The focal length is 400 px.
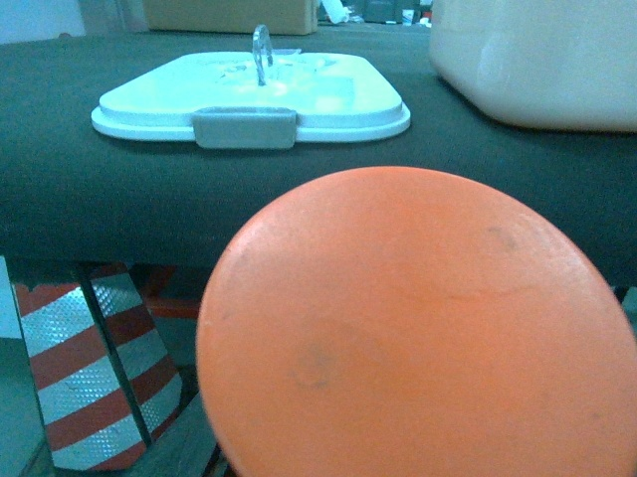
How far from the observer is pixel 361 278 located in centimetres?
6.9

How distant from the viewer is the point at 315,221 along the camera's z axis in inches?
3.02

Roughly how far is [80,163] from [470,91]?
28.6 cm

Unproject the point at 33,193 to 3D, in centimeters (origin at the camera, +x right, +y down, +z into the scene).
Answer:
(-17.8, -3.3, 24.2)

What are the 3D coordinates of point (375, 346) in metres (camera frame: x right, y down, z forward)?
(0.008, 0.015, 0.062)

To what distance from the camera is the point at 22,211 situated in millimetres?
244

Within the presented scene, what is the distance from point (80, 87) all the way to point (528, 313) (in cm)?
46.3

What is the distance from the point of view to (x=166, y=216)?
0.24 metres

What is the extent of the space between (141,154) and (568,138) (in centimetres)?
28.2

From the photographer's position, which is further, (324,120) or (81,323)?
(81,323)

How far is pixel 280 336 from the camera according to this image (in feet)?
0.21

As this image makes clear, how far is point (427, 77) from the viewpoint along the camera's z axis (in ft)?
1.56

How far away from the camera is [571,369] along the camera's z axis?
0.06 meters

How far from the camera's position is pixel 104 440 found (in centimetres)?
72.0

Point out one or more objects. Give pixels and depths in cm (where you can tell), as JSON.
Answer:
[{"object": "brown carton", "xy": [229, 15]}, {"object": "capacitor", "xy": [417, 328], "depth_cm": 6.4}, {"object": "box", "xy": [538, 60], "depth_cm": 24.4}]

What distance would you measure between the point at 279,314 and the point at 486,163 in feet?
0.71

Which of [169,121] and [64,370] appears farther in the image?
[64,370]

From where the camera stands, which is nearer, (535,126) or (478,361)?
(478,361)
